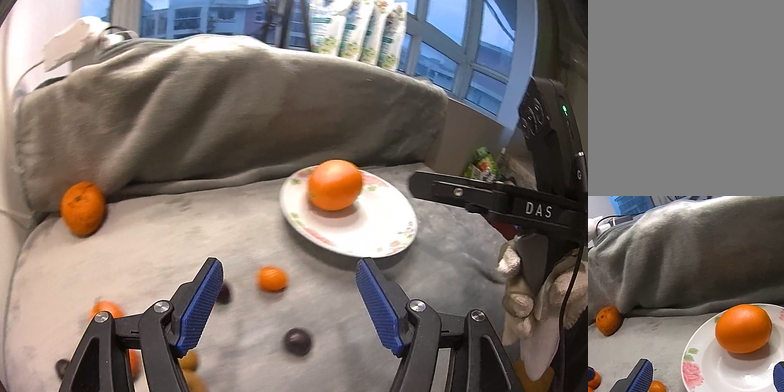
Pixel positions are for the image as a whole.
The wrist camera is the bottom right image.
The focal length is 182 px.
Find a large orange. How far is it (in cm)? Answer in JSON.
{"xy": [743, 328], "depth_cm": 22.0}
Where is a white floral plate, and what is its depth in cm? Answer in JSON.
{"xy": [694, 373], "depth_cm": 23.1}
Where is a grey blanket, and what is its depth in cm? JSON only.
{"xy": [754, 246], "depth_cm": 25.1}
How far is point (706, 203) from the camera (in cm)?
23.9
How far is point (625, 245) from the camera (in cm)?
30.2
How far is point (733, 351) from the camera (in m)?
0.240
